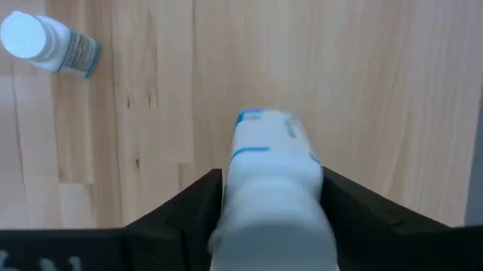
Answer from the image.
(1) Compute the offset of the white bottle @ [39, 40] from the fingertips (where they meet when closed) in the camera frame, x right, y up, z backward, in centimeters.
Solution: (-18.9, 10.3, -10.2)
